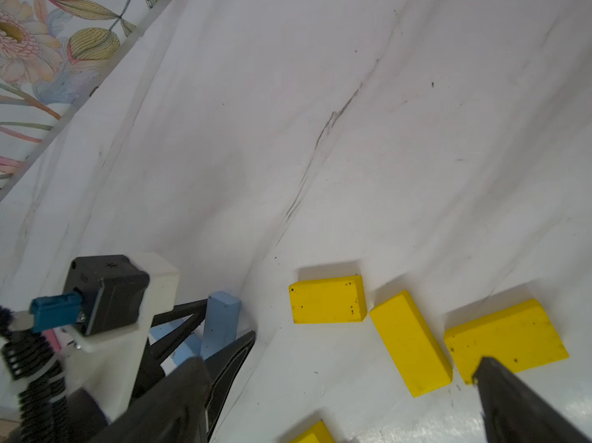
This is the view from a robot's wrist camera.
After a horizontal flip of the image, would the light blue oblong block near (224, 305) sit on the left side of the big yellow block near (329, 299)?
no
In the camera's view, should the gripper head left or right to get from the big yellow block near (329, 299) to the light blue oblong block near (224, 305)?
left
